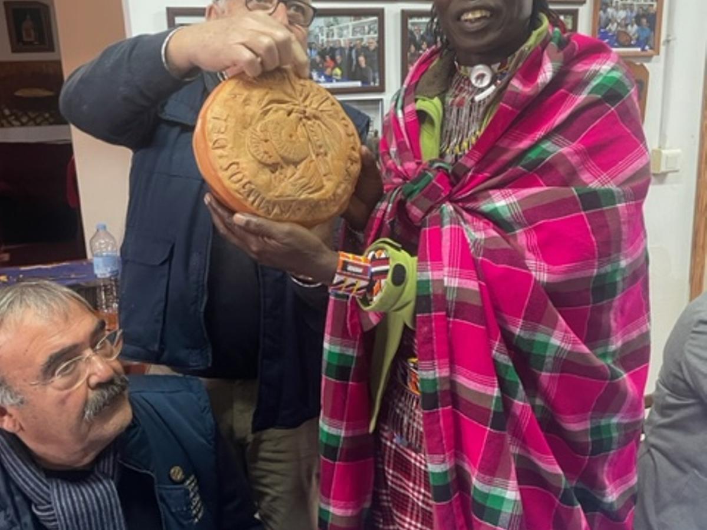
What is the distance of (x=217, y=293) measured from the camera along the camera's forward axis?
113 cm

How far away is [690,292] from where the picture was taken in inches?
91.3

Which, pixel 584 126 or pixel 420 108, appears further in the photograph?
pixel 420 108

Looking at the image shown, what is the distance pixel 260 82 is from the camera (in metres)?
0.84

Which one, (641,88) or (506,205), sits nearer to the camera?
(506,205)

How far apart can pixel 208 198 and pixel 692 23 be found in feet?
5.96

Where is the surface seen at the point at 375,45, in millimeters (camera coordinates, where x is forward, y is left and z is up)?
(1732, -55, 546)

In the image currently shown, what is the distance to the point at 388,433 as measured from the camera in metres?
1.03

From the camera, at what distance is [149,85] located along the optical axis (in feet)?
3.20

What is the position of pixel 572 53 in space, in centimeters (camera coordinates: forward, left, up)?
(89, -28, 27)

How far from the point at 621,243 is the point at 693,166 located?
1534 mm

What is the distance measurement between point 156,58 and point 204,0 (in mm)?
701

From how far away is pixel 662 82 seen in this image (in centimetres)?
208

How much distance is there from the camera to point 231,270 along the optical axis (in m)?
1.13

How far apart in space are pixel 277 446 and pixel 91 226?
1476 millimetres

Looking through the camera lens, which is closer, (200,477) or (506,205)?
(506,205)

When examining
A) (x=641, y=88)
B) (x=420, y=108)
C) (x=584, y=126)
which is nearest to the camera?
(x=584, y=126)

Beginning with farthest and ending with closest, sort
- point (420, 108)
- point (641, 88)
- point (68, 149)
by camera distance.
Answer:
1. point (68, 149)
2. point (641, 88)
3. point (420, 108)

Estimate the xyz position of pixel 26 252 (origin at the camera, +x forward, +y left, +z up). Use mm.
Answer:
(4094, 1921, 74)

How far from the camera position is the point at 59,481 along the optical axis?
0.97m

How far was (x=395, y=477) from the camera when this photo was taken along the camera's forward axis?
103 centimetres

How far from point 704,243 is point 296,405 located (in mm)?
1662

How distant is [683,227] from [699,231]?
50 mm
